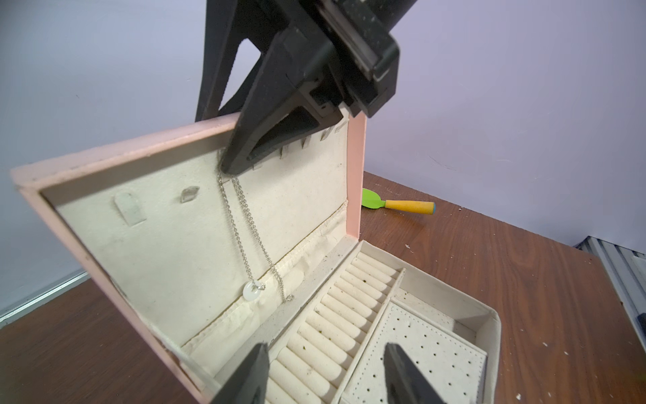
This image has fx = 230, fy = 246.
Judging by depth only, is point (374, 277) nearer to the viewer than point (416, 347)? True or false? false
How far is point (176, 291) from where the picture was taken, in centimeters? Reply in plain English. Measured from the camera, point (176, 291) is 15.1 centimeters away.
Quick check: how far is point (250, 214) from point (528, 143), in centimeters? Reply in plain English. The Euclidean distance from point (250, 214) to point (528, 143) measures 60.2 centimeters.
